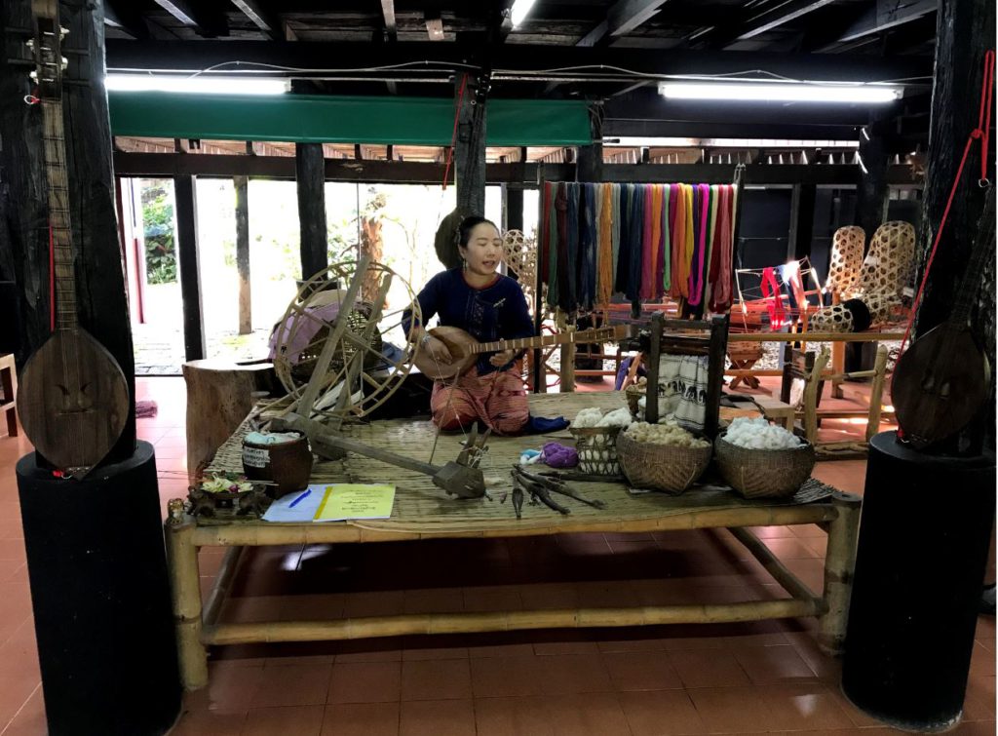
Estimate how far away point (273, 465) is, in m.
3.012
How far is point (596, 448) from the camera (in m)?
3.375
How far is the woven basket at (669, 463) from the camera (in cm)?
307.8
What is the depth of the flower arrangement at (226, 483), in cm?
284.4
